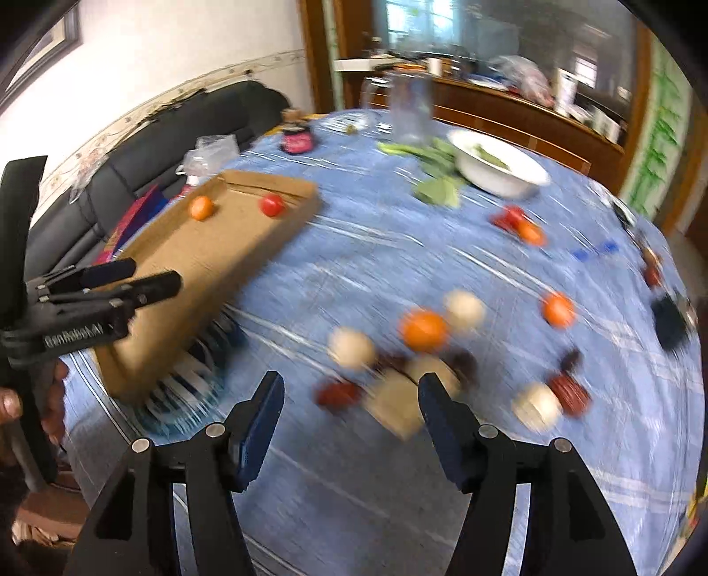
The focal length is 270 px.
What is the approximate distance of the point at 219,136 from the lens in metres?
0.78

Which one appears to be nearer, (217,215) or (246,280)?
(246,280)

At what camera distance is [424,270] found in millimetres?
246

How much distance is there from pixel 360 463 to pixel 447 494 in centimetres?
6.4

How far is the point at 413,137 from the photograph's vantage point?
386mm

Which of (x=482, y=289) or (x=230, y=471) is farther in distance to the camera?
(x=482, y=289)

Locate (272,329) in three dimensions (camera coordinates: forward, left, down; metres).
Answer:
(0.225, 0.066, 0.021)

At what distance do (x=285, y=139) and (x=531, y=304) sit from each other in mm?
464

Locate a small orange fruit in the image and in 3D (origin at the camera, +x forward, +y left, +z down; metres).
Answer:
(559, 309), at (0.188, -0.185, 0.003)

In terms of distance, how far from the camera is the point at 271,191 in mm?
337

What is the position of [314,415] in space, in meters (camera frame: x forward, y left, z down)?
(0.180, 0.025, 0.077)

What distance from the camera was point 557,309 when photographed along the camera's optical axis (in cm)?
18.9

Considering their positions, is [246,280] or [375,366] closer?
[375,366]

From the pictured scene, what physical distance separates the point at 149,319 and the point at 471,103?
3.373ft

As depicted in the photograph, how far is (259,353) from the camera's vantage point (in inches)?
8.37

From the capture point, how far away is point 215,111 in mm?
888

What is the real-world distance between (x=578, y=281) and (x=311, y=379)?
0.972 ft

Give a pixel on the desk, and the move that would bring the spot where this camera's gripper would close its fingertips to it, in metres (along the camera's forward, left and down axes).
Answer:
(398,248), offset (0.139, -0.049, -0.094)

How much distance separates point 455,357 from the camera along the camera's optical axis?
178mm
